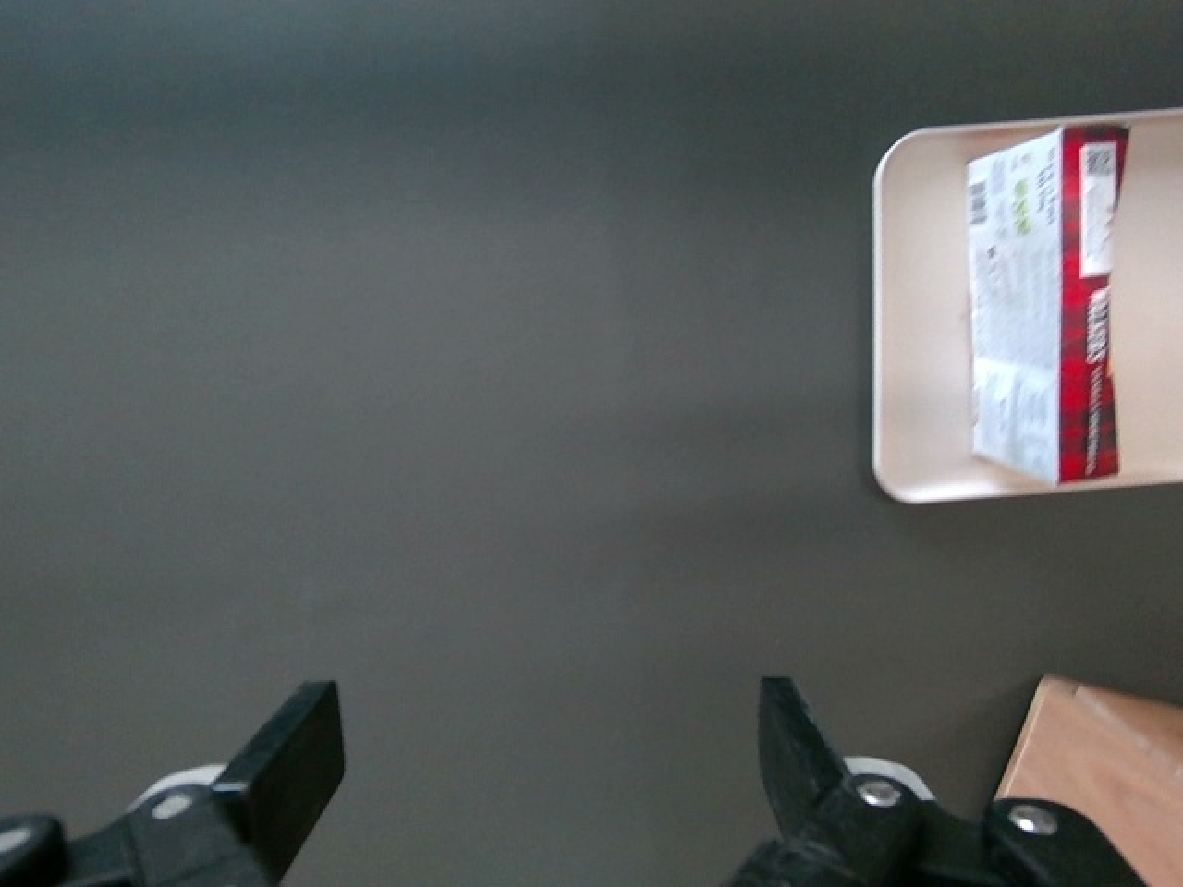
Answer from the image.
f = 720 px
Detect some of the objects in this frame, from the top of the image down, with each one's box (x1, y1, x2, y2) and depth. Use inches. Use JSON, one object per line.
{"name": "white plastic bin", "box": [872, 109, 1183, 503], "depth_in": 20.4}
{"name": "red white box", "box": [967, 126, 1128, 482], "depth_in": 16.9}
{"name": "brown cardboard box", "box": [998, 676, 1183, 887], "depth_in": 19.6}

